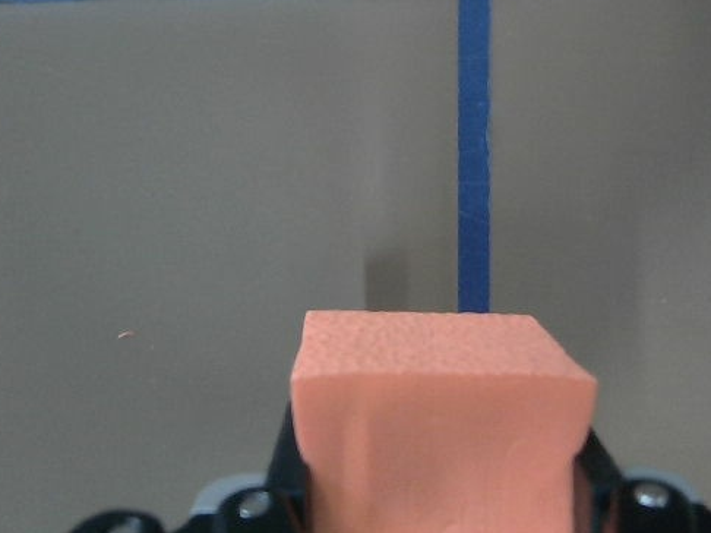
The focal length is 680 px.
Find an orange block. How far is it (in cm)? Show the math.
Pixel: (442, 425)
Edges: (296, 424), (588, 424)
Apparent size = 588 - 296 = 292 px
Real size ≈ 5.3 cm
Distance = focal length × real size / apparent size = 680 × 5.3 / 292 = 12.3 cm
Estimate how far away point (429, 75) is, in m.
0.209
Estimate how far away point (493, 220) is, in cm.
21.1
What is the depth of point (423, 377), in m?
0.121
